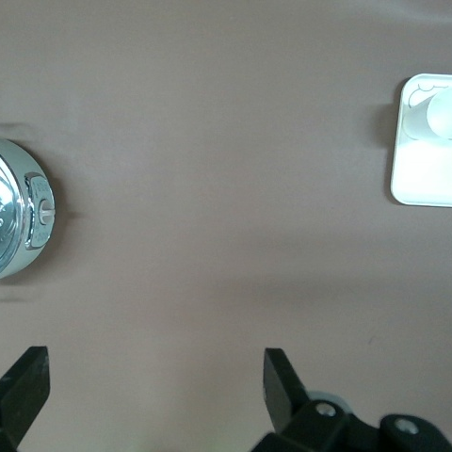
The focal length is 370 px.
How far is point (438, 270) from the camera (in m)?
0.65
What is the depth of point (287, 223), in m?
0.65
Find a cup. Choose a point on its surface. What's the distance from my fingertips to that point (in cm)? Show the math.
Where the fingertips would meet: at (156, 368), depth ≈ 16.4 cm
Cup: at (446, 115), depth ≈ 57.1 cm
Ahead = object depth - fingertip depth = 57.1 - 16.4 = 40.7 cm
Right of the fingertips ≈ 43.3 cm
Down from the fingertips ≈ -24.3 cm
Straight-line distance = √(ahead² + right² + down²) = √(40.7² + 43.3² + (-24.3)²) = 64.2 cm
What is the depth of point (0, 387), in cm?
12.0
